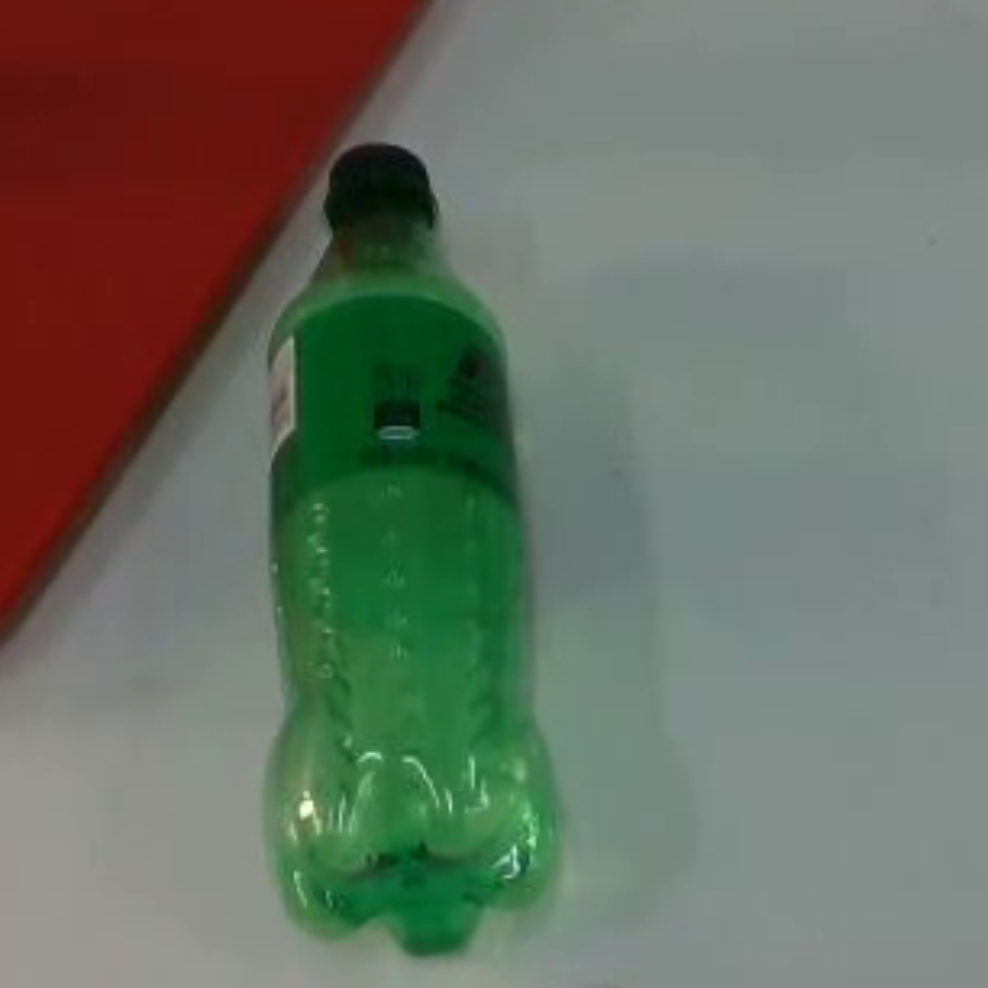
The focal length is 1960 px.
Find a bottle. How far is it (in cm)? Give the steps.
Position in the image: (408, 763)
Edge pixels: (272, 548), (524, 548)
Size in pixels = 524 - 272 = 252 px
Actual size: about 5.7 cm
Depth = focal length * actual size / size in pixels = 1960 * 5.7 / 252 = 44.3 cm
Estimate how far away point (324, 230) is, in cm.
59.5
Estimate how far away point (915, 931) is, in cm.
43.7
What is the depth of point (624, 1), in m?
0.67
